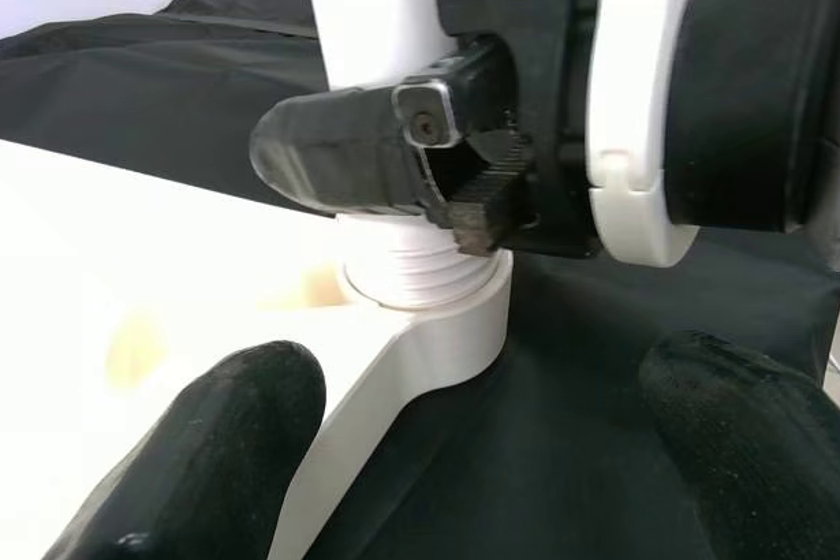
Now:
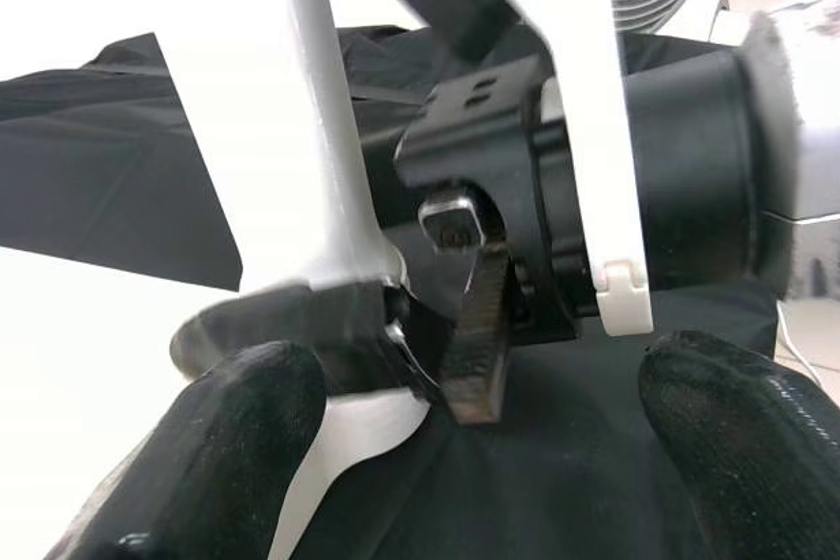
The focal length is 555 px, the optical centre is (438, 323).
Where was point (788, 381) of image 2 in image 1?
on the gripper
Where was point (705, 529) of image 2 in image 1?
on the gripper
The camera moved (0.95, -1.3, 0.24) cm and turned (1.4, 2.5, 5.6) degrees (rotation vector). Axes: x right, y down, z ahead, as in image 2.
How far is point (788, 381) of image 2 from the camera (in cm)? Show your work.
In image 1: it moves with the camera, so can't triangulate
Depth by eye ≈ 7.0 cm
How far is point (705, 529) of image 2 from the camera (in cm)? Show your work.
In image 1: it moves with the camera, so can't triangulate
Depth by eye ≈ 8.0 cm
